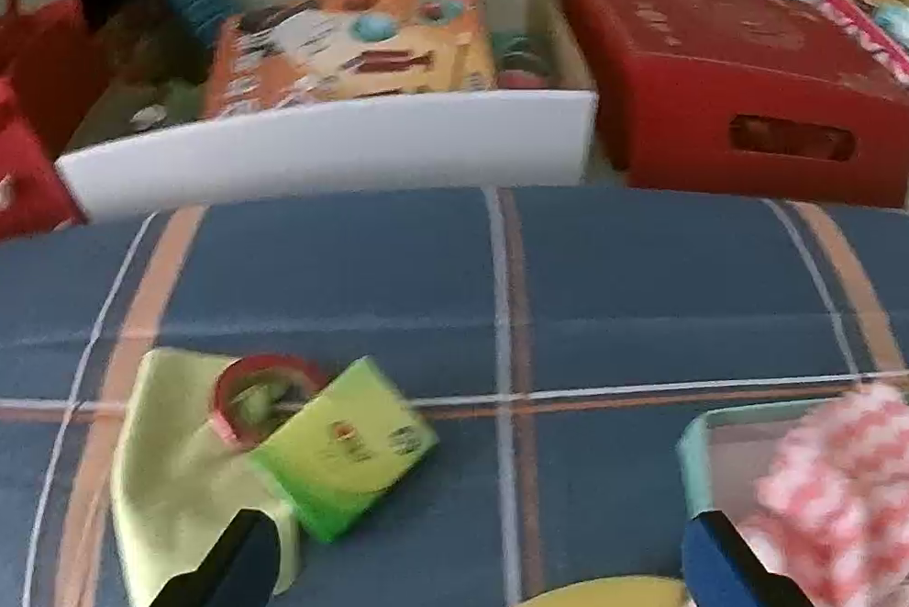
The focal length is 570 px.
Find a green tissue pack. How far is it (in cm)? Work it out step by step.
Pixel: (343, 461)
Edge pixels: (287, 498), (405, 400)
Span in pixels = sqrt((405 - 287)**2 + (498 - 400)**2) = 153 px
Real span ~ 6.2 cm
Distance from the camera = focal length * real span / span in pixels = 570 * 6.2 / 153 = 23.1 cm
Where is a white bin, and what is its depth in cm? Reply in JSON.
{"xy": [334, 149], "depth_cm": 35.6}
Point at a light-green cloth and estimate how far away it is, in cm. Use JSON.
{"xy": [169, 470], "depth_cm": 22.8}
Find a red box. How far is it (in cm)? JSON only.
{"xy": [737, 84], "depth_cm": 38.5}
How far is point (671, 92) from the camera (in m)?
0.387
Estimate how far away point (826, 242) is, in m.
0.329
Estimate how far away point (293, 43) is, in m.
0.401
